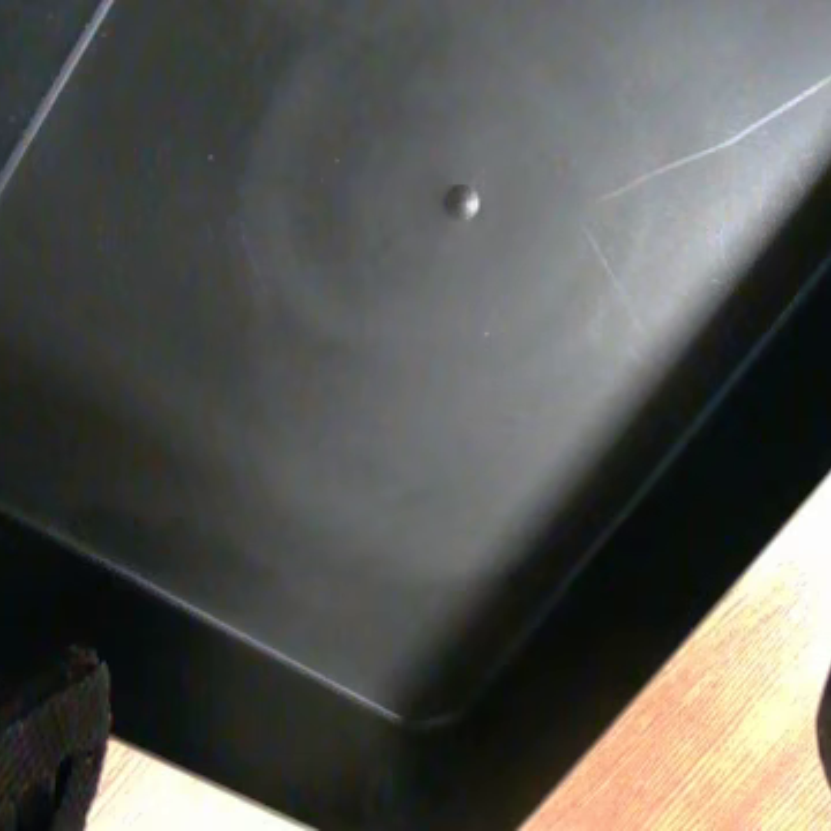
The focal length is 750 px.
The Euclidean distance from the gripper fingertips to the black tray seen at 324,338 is 11 centimeters.
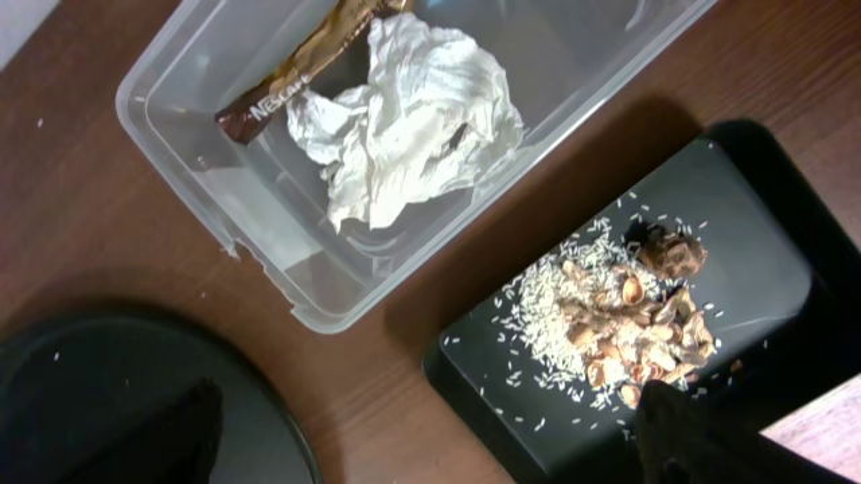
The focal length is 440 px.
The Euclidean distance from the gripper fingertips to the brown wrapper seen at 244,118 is 27 centimeters.
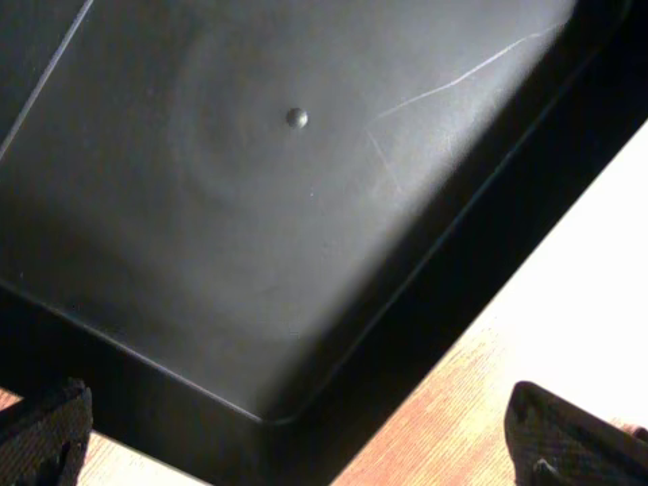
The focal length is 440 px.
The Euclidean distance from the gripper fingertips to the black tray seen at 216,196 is 11 centimeters.
